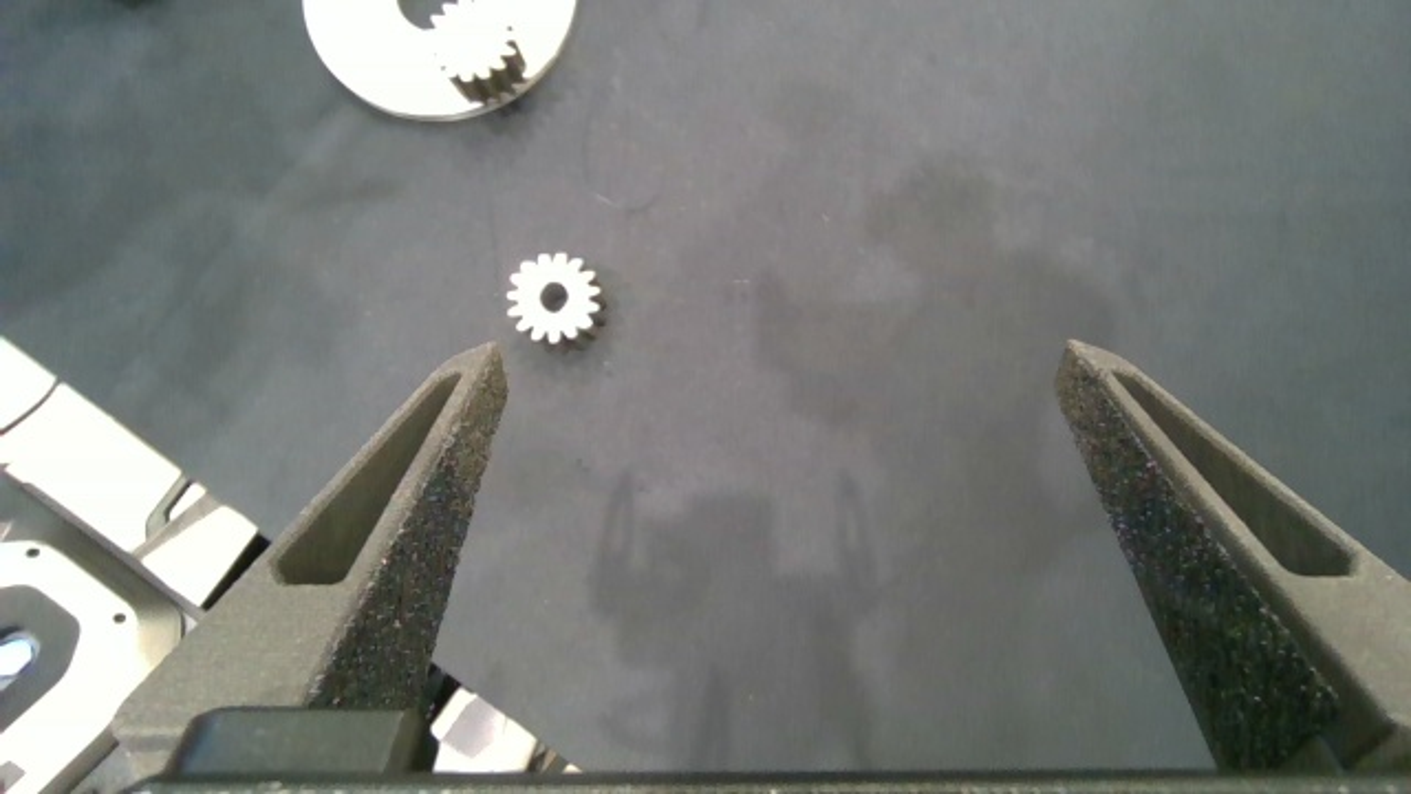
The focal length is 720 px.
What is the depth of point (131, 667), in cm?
37.5
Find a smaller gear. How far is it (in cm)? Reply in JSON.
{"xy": [556, 290], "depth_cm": 33.8}
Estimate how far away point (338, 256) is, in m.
0.36
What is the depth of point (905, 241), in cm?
35.4
